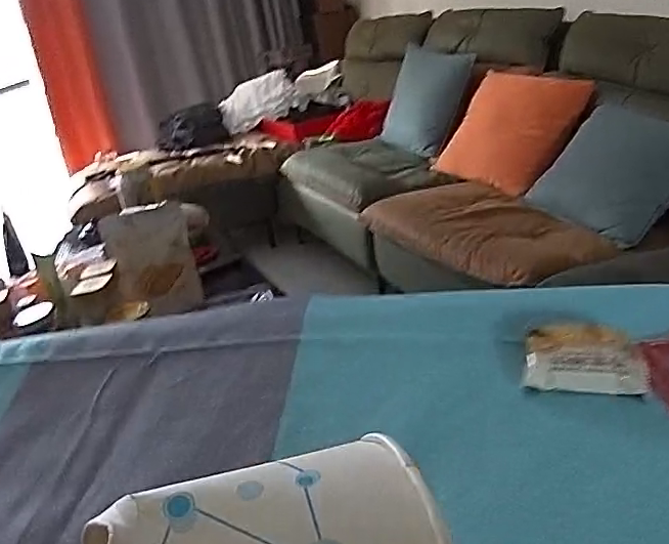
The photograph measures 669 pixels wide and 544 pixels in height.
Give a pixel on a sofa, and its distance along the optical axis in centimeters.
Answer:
(479, 229), 156.1 centimeters

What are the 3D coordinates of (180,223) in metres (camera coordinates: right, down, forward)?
(-0.284, -0.098, 1.167)

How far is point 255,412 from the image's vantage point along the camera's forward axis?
278 millimetres

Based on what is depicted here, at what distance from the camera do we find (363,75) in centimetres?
340.8

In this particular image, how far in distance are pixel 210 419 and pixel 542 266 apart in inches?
45.24

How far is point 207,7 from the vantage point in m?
4.416

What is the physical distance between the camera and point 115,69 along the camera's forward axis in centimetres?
422.5

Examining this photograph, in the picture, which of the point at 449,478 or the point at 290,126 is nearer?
the point at 449,478

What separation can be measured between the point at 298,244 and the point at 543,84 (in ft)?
3.676

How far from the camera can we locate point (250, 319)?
1.186 feet

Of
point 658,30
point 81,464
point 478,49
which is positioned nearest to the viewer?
point 81,464

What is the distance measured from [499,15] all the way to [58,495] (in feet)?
8.941

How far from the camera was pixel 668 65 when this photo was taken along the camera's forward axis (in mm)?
1722

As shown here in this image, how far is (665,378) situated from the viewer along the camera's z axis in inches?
10.57

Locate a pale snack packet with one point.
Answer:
[586,363]

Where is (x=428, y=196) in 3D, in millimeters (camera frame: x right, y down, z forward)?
(278, -235, 1882)

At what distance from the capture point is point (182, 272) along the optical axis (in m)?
1.164

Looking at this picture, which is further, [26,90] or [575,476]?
[26,90]

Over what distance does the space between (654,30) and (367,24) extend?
2.070m
